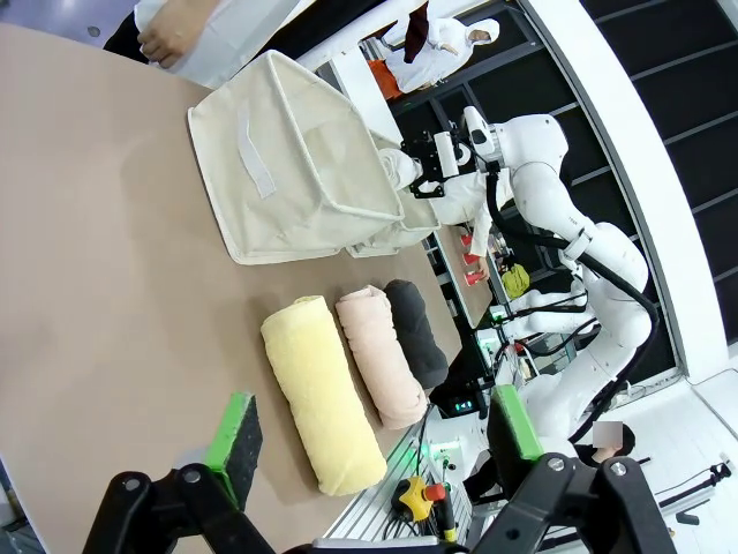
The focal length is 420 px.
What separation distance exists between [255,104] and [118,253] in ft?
0.745

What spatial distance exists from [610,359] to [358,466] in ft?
2.424

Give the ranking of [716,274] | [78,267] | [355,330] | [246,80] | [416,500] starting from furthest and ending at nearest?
[716,274] > [416,500] > [355,330] > [246,80] > [78,267]

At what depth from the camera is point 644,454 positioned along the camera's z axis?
291.5cm

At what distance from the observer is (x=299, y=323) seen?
0.430 metres

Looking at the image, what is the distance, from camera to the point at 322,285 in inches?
24.36

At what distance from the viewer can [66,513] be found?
188 mm

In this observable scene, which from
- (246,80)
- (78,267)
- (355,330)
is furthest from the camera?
(355,330)

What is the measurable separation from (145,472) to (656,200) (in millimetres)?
4907

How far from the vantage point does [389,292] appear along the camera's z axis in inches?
30.42

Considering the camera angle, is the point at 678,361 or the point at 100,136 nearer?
the point at 100,136

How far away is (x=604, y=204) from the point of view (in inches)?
166.24

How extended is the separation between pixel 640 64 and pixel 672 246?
2.062 m

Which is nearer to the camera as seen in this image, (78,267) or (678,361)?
(78,267)

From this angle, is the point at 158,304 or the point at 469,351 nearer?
the point at 158,304

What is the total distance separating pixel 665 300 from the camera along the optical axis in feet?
12.536

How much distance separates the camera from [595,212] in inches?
169.19

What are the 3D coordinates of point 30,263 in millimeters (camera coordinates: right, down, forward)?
(-245, -14, 232)

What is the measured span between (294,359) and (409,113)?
4.811 m

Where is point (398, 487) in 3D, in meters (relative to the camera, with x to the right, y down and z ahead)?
(0.068, 0.457, 0.860)

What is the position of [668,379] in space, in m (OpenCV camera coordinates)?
(3.393, 1.080, 3.779)

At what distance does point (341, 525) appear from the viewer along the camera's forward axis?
648mm

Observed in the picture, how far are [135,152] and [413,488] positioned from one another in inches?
31.83
